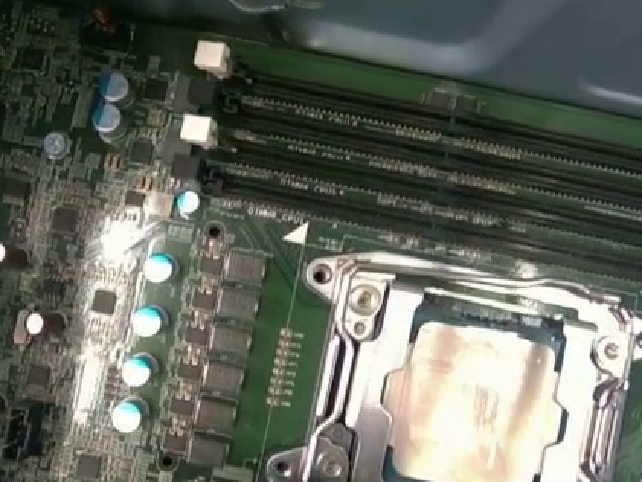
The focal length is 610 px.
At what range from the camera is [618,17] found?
0.142 metres

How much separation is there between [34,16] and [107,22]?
0.030m

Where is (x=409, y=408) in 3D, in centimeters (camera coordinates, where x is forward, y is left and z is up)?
(16.4, -2.4, -4.5)

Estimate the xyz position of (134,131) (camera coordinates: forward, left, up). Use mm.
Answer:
(171, 54, 31)

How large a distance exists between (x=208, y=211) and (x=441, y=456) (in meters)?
0.093

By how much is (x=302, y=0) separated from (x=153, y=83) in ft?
0.157

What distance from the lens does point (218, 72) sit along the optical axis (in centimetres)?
16.2

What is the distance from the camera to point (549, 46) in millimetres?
159

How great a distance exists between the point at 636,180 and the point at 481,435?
8.5 centimetres

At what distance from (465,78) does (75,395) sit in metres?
0.144

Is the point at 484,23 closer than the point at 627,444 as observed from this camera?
Yes

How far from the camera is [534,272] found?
17.7 cm

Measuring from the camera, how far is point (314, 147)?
6.89 inches

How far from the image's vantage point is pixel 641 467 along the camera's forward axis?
17.7 centimetres

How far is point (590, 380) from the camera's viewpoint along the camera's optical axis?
0.559 ft

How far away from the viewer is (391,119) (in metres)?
0.177

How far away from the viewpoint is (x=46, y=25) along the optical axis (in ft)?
0.564

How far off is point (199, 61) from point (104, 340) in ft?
0.264

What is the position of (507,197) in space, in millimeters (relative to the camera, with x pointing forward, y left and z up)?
(179, -52, 12)
